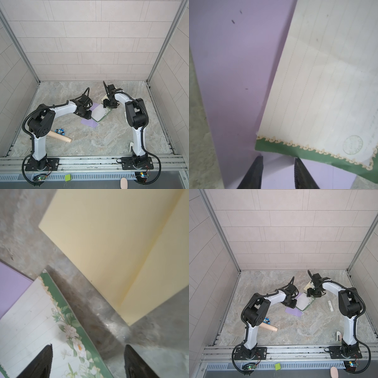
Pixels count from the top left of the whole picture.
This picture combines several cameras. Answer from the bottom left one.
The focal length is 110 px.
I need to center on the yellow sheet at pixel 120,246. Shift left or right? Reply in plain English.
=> With the gripper as reference, the yellow sheet at pixel 120,246 sits to the right.
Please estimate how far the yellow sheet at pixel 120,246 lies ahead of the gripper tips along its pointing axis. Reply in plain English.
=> Along the gripper's pointing direction, the yellow sheet at pixel 120,246 lies ahead of the fingertips by 23mm.
